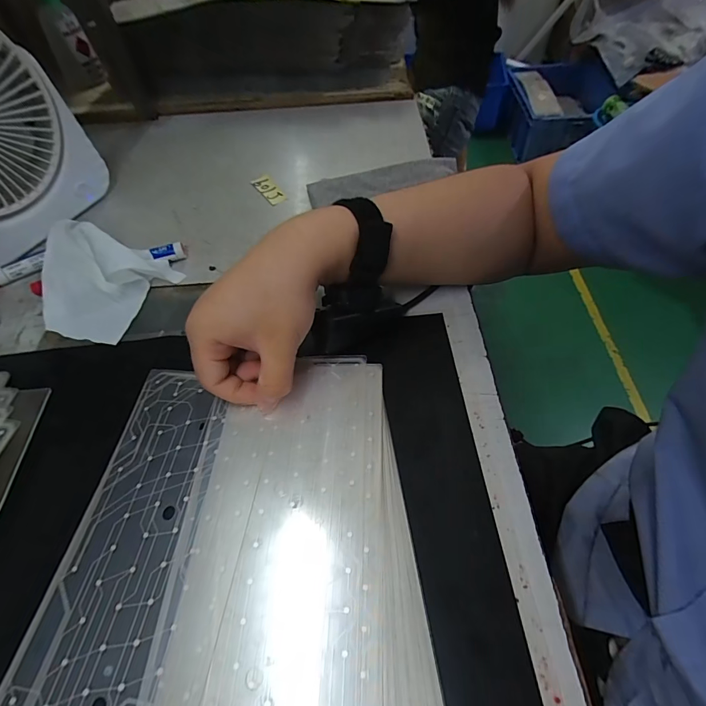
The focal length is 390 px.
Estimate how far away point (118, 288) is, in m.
0.331
